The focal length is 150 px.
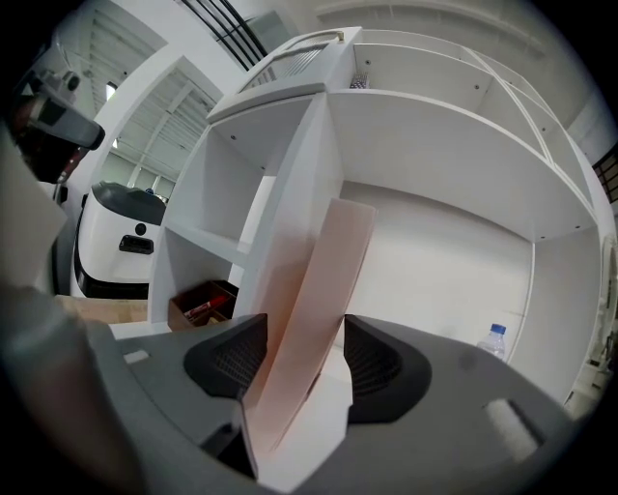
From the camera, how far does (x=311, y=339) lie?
89mm

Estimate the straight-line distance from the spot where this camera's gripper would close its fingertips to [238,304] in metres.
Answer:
0.066

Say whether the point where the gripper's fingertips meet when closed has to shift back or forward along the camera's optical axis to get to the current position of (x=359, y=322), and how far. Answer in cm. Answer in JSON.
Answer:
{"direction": "back", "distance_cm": 3.1}

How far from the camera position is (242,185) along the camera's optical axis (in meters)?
0.390

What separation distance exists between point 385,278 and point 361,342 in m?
0.325

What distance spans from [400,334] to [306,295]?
5.9 cm

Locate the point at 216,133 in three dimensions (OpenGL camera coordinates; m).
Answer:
(-0.213, 0.260, -0.261)

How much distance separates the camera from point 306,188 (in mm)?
180

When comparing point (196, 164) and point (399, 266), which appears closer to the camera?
point (196, 164)

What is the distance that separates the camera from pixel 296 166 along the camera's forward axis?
0.146 metres

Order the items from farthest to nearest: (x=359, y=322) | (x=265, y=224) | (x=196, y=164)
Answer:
(x=196, y=164) → (x=265, y=224) → (x=359, y=322)

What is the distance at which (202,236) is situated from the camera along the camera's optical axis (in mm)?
172

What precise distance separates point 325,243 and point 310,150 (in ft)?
0.441

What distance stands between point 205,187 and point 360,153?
352 mm

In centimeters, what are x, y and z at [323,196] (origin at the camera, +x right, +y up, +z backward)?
(2.9, 8.5, -25.1)

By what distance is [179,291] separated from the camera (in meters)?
0.277

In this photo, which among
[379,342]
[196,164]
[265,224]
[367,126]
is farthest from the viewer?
[196,164]

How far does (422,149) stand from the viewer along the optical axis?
185 mm

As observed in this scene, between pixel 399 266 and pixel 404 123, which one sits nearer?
pixel 404 123

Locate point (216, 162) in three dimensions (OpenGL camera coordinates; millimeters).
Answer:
(-219, 198, -293)

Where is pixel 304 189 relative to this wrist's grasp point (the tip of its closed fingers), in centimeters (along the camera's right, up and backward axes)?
(0.3, 12.2, -7.1)

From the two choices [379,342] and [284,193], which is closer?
[379,342]

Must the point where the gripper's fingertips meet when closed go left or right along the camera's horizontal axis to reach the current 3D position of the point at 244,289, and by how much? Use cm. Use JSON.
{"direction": "left", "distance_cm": 5.4}

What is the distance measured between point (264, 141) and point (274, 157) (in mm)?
55

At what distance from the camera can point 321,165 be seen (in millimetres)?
203

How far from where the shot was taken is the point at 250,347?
0.230 feet

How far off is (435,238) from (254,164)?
546 millimetres
